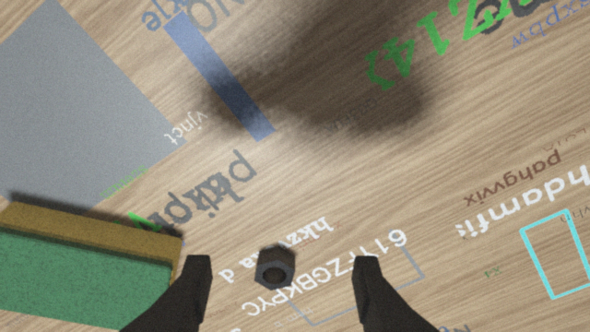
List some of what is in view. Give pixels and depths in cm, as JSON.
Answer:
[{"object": "sponge", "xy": [81, 266], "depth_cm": 21.1}, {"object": "nut", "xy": [275, 275], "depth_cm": 24.9}]

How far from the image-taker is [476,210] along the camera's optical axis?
229 mm

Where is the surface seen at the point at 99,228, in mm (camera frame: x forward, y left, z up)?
(222, 123, -39)

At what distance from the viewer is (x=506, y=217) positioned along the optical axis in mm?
231

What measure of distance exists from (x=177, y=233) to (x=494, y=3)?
22.3 centimetres

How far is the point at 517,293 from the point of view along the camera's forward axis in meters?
0.268

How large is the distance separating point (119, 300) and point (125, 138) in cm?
10.5

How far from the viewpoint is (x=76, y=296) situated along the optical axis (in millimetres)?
224

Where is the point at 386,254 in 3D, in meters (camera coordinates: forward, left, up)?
(0.247, -0.064, -0.062)

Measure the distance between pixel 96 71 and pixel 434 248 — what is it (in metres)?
0.234

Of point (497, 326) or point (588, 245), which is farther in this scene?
point (497, 326)

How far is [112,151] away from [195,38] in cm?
8.5

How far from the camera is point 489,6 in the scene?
0.169 metres

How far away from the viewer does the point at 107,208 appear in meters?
0.226

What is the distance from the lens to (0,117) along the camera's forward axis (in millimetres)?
195

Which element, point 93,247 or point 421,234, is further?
point 421,234

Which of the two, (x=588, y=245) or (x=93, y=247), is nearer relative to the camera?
(x=93, y=247)

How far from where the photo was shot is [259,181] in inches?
8.52
